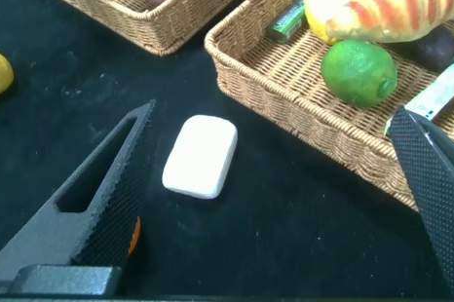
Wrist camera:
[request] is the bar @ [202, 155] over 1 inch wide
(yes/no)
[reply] Yes
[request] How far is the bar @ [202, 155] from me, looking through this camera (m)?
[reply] 0.322 metres, roughly.
